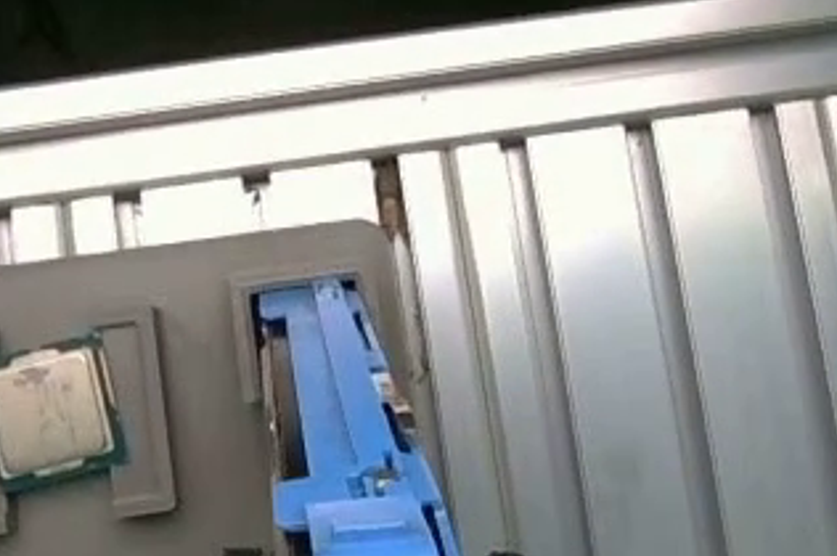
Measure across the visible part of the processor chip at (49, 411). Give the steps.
Real size: about 3.6 cm
Endpoints: (36, 351), (64, 478)
Size in the image = sqrt((64 - 36)^2 + (478 - 351)^2) = 130 px
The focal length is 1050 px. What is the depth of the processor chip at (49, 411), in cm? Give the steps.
Depth = focal length * real size / size in the image = 1050 * 3.6 / 130 = 29.1 cm
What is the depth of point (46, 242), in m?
0.317
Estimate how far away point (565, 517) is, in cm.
31.3
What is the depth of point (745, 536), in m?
0.312
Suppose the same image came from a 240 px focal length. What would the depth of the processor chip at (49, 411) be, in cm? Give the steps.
Depth = focal length * real size / size in the image = 240 * 3.6 / 130 = 6.6 cm
